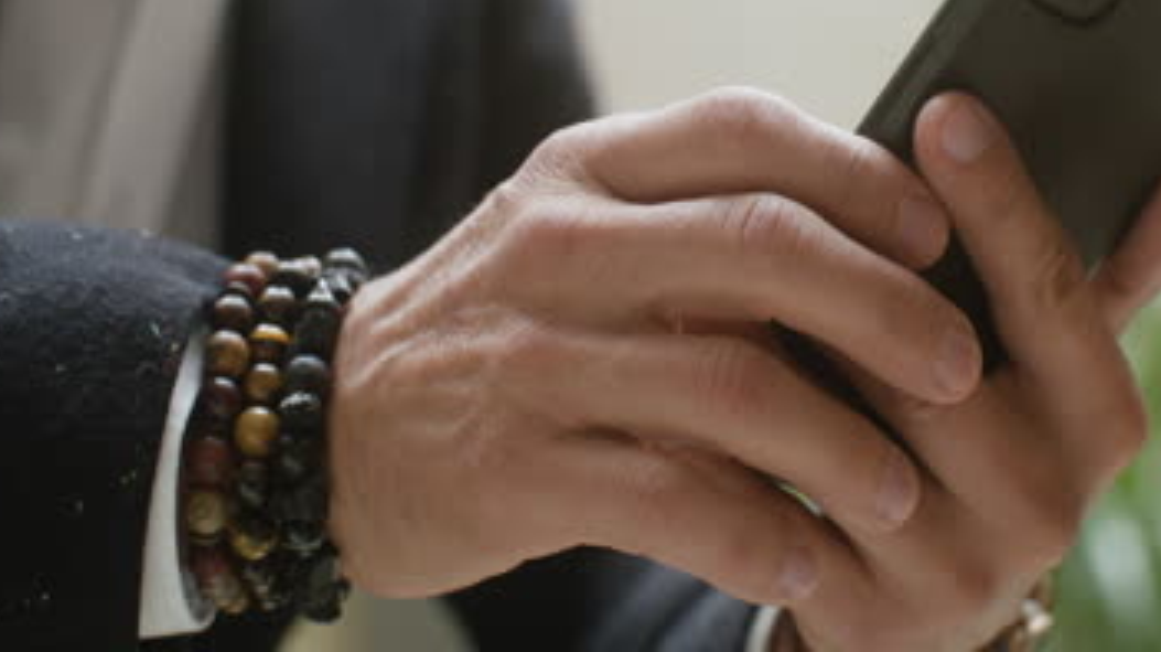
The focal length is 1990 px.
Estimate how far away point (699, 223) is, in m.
0.403
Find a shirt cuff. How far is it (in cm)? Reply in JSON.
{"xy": [163, 521], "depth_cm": 43.2}
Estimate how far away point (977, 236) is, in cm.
41.8
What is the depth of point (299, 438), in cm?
43.5
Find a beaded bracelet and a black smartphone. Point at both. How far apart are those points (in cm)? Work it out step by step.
Beaded bracelet: at (266, 438), depth ≈ 43.7 cm
Black smartphone: at (1086, 44), depth ≈ 42.1 cm
Offset in the image plane ≈ 19.6 cm
Depth offset = 43.7 − 42.1 = 1.6 cm
Total distance = √(offset in the image plane² + depth offset²) = √(19.6² + 1.6²) = 19.7 cm
